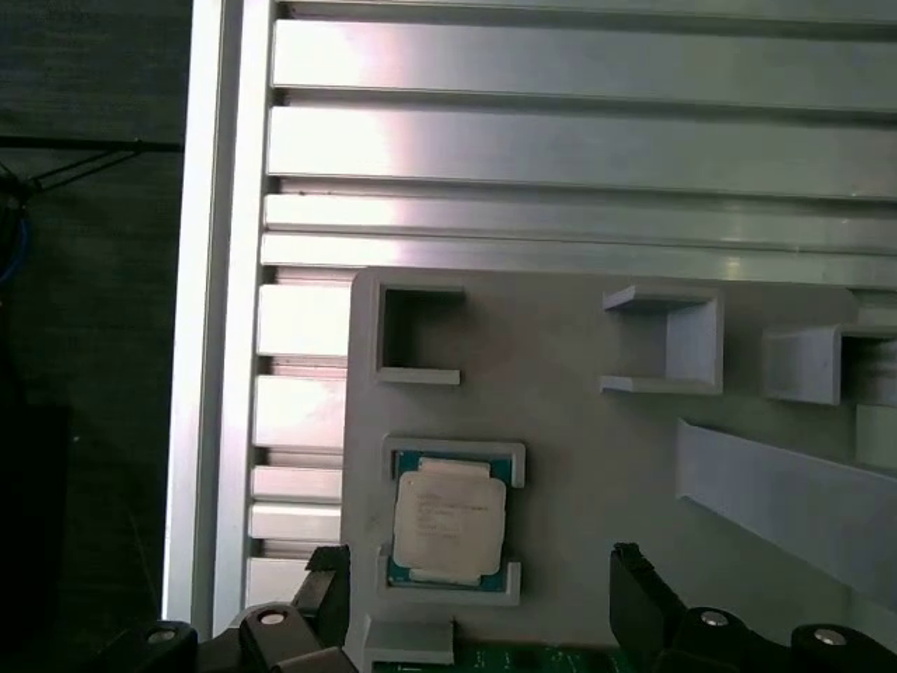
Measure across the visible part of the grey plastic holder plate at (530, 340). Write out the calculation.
Real size ≈ 15.6 cm
Opposite edges: (592, 645), (603, 277)
Size in pixels = √((603 − 592)² + (645 − 277)²) = 368 px
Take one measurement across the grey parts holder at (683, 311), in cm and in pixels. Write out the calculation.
Real size ≈ 3.9 cm
Opposite edges: (661, 393), (664, 285)
Size in pixels = √((664 − 661)² + (393 − 285)²) = 108 px
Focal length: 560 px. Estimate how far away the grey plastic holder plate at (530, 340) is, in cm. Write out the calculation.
Depth = focal length × real size / size in pixels = 560 × 15.6 / 368 = 23.7 cm
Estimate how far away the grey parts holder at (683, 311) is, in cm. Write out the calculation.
Depth = focal length × real size / size in pixels = 560 × 3.9 / 108 = 20.2 cm
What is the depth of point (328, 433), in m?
0.243
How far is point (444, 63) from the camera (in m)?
0.248
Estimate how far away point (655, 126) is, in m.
0.246
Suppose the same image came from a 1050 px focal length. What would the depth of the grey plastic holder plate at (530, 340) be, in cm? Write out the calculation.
Depth = focal length × real size / size in pixels = 1050 × 15.6 / 368 = 44.5 cm
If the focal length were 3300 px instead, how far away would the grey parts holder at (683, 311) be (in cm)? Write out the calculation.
Depth = focal length × real size / size in pixels = 3300 × 3.9 / 108 = 119.2 cm
